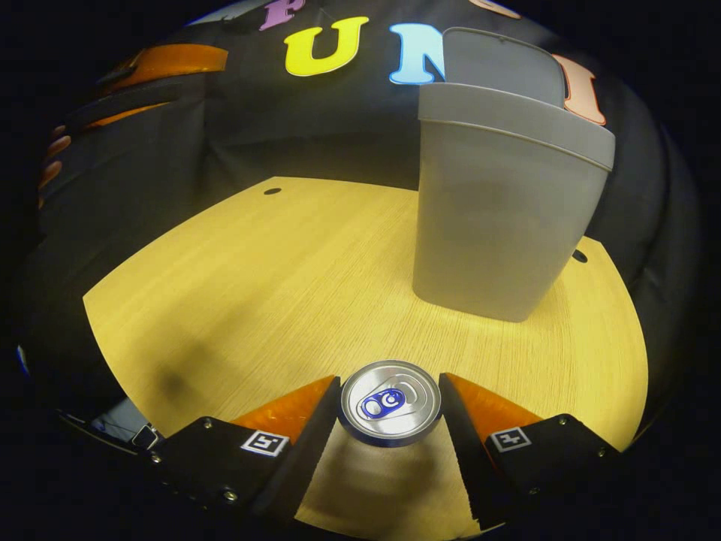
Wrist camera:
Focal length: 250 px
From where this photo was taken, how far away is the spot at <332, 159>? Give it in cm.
65.5 cm.
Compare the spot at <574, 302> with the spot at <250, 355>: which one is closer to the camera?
The spot at <250, 355>.
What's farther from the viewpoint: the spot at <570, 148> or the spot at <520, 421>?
The spot at <570, 148>.
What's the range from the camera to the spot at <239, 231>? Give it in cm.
46.2 cm.
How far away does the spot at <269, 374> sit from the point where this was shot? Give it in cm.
22.8 cm.
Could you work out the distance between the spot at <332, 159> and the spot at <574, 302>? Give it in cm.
73.9 cm.
